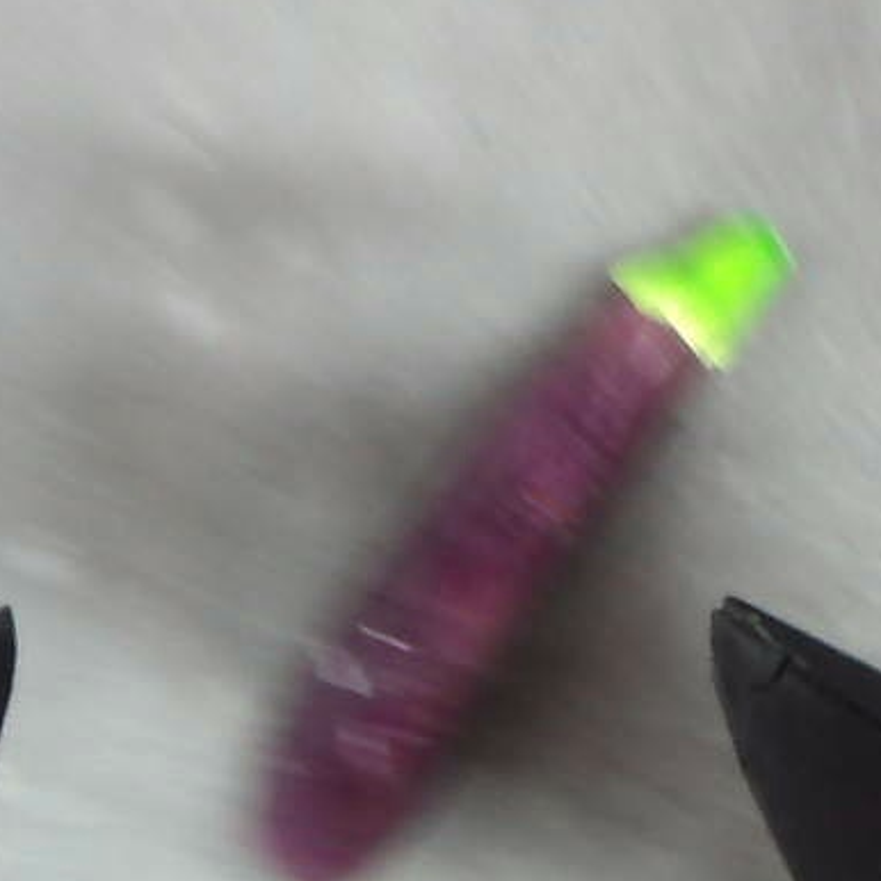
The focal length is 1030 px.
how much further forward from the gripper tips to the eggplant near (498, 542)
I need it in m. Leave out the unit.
0.088
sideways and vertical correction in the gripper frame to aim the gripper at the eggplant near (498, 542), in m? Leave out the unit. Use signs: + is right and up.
[0.029, -0.031]
